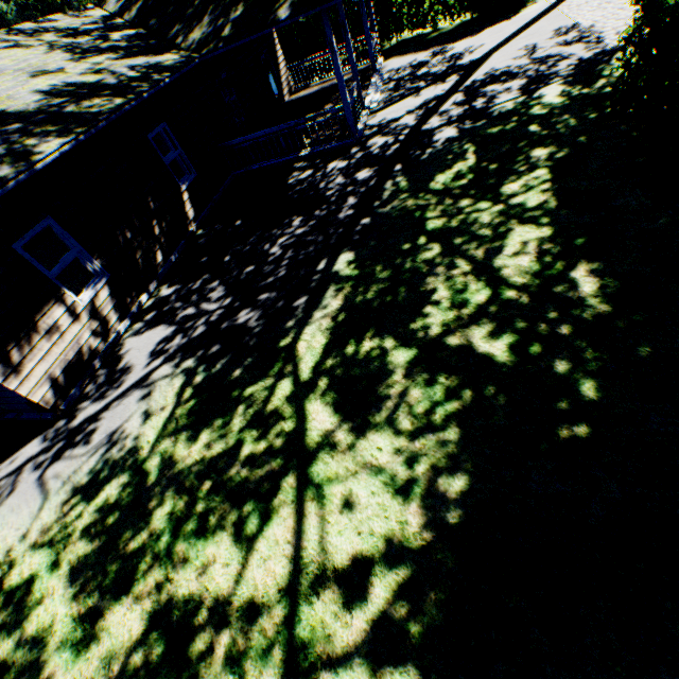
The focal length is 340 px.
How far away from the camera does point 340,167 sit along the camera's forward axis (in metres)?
10.7

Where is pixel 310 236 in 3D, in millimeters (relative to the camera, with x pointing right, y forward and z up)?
(-732, 8523, 2597)

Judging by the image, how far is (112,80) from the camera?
816cm

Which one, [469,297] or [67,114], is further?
[67,114]

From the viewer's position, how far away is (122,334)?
27.1 ft

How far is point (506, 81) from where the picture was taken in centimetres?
1100

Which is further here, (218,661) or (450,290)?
(450,290)

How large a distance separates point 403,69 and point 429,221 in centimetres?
1272

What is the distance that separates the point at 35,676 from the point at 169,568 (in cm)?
178

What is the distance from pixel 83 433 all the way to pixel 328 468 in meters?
5.07

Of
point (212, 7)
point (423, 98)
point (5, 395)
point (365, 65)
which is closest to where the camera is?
point (5, 395)

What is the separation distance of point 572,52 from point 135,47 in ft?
44.3

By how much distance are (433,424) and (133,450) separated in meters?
4.97

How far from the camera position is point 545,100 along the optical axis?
9.31m

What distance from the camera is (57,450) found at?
6.34 meters

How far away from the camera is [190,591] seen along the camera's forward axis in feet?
13.3

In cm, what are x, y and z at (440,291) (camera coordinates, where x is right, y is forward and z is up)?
(177, 594, 84)

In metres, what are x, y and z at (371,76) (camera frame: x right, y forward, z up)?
(1.52, 15.92, 12.31)

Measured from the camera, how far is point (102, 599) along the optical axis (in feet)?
14.1

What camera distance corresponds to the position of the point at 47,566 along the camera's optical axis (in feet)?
15.9

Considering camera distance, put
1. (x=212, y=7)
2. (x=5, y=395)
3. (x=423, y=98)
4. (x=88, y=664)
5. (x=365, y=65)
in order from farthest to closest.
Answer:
(x=365, y=65), (x=423, y=98), (x=212, y=7), (x=5, y=395), (x=88, y=664)

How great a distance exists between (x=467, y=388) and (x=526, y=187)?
5.06 metres

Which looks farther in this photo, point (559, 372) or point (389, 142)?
point (389, 142)
